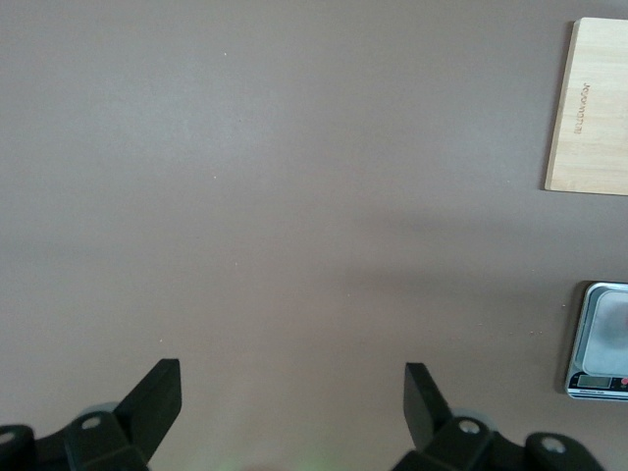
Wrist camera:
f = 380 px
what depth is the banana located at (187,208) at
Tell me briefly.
No banana in view, so I can't say.

Depth to the spot at (201,429), please. Tell me briefly.
About 65.4 cm from the camera.

Along the viewing direction, how far away is the table located at (292,377)? Tell me briefly.
I'd estimate 63.8 cm.

Give me the depth of the spot at (549,230). Tell me briefly.
I'd estimate 59.8 cm.

